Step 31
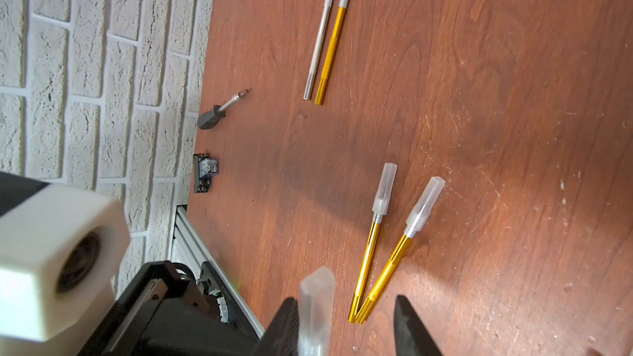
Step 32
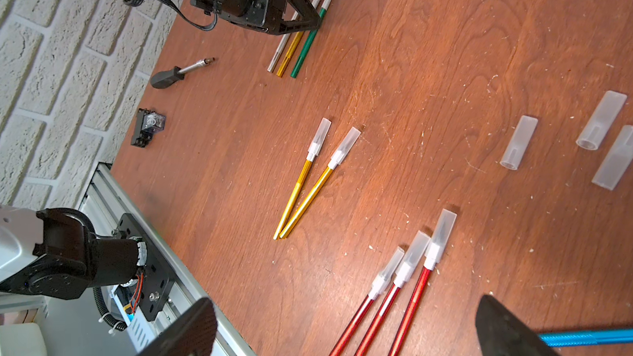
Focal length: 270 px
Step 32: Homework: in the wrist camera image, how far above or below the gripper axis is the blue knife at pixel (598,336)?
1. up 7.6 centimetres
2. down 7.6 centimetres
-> 2
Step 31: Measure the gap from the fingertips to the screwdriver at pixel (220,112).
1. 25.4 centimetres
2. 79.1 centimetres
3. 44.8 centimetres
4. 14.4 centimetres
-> 3
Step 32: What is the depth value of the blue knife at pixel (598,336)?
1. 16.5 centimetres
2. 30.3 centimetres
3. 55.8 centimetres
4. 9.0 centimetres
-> 1
